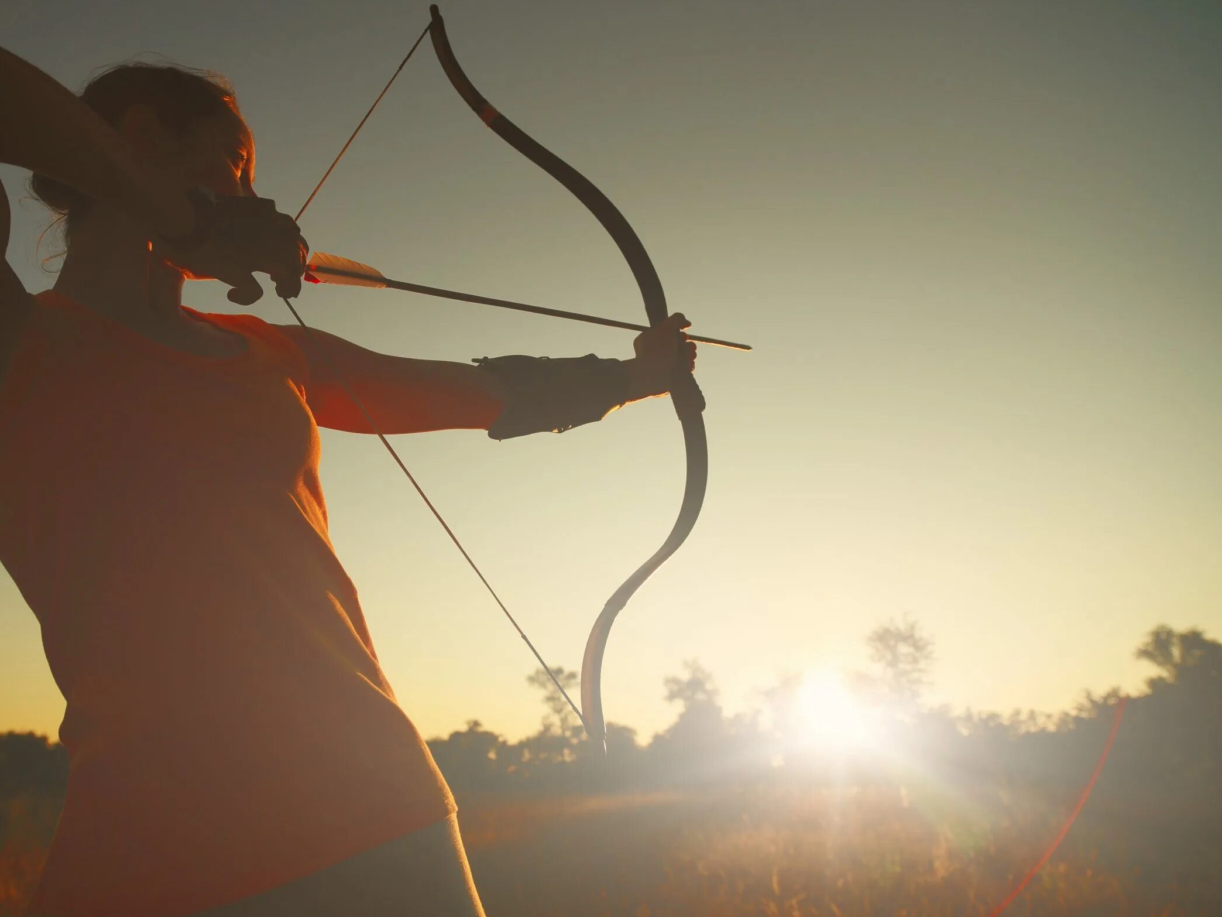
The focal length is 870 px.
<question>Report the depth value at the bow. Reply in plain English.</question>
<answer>From the lens, the bow is about 1640 millimeters away.</answer>
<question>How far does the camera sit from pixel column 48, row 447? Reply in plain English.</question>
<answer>In camera coordinates, pixel column 48, row 447 has a depth of 758 millimeters.</answer>
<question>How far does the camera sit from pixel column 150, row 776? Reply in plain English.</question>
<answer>The depth of pixel column 150, row 776 is 684 millimeters.</answer>
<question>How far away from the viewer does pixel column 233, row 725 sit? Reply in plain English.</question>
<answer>The camera's distance to pixel column 233, row 725 comes out to 704 millimeters.</answer>
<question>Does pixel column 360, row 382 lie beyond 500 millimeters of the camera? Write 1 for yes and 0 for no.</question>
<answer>1</answer>
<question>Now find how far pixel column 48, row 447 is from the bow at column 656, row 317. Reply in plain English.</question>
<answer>The Euclidean distance from the bow at column 656, row 317 to pixel column 48, row 447 measures 1145 millimeters.</answer>
